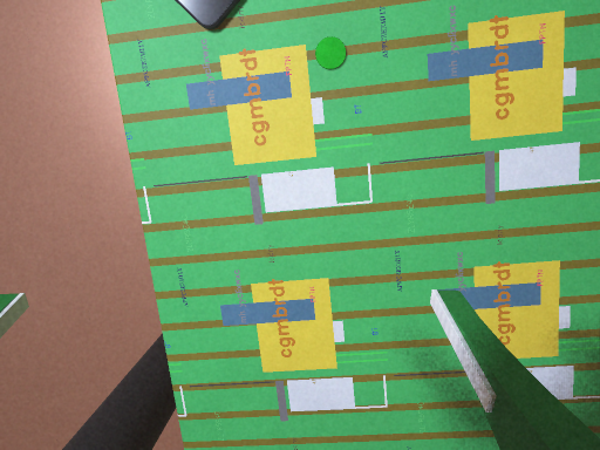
what depth is the coin at 331,53 at
No need to be exact. Reply in plain English. By my estimate, the coin at 331,53 is 0.32m from the camera.
How far is point 213,387 from me, looking through this camera? No need to be exact. Reply in plain English. The camera is separated from point 213,387 by 0.39m.
How far are the coin at 331,53 and point 108,130 from each other? No need to be exact. Reply in plain English. The segment joining the coin at 331,53 and point 108,130 has a length of 0.84m.
How far is point 541,301 from me, looking through this camera? No need to be exact. Reply in plain English. In this image, the depth of point 541,301 is roughly 0.35m.
how far away is point 108,130 from the camera in this shot
No need to be exact. Reply in plain English. Point 108,130 has a depth from the camera of 1.00m.
Ranking point 449,183 and point 50,115 by distance from the camera, which comes out farther? Reply in plain English. Comparing how far point 449,183 and point 50,115 are from the camera, the farther is point 50,115.
Find the depth of point 413,144. No need to be exact. Reply in plain English. The range from the camera to point 413,144 is 0.33m.
How far does the camera sit from point 391,61? No need to be exact. Reply in plain English. From the lens, point 391,61 is about 0.32m away.
